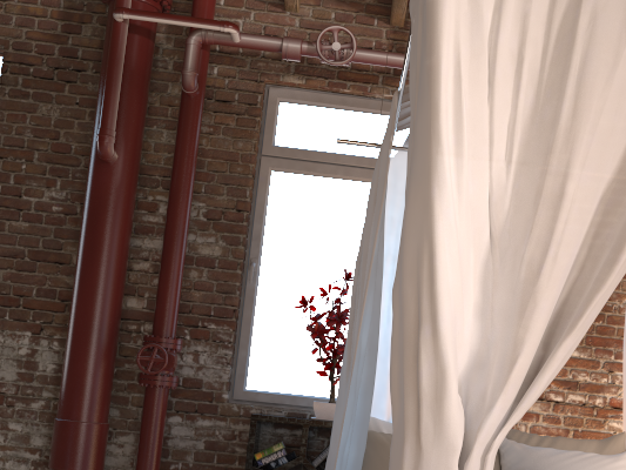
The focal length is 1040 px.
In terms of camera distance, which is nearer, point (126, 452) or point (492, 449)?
point (492, 449)

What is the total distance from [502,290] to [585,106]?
0.45m

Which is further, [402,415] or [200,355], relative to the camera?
[200,355]

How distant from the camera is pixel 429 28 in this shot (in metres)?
2.32

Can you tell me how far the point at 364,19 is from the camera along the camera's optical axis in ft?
19.7

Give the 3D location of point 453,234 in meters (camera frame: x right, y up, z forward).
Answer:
(0.30, 0.00, 2.23)

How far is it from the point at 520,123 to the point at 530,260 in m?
0.32

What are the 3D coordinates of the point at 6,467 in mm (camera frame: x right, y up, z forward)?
(-1631, -1249, 5692)

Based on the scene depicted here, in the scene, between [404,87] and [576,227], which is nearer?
[576,227]

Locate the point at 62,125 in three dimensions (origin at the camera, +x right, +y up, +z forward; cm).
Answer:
(-135, 58, 596)

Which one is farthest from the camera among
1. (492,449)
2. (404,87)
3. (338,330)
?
(338,330)

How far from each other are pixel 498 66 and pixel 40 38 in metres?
4.21

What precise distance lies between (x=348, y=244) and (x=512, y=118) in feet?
11.8

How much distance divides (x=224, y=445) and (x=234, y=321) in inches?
26.9

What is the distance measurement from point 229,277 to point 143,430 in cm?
95

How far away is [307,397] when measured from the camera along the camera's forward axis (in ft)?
18.9

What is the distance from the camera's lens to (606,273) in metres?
2.23

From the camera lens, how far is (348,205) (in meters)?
5.95

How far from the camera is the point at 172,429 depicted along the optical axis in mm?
5692

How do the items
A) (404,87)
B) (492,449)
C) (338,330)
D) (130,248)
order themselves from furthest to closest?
(130,248) > (338,330) > (404,87) > (492,449)

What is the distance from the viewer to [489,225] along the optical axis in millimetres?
2333

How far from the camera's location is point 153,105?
5.97m

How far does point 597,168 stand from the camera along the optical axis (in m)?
2.28
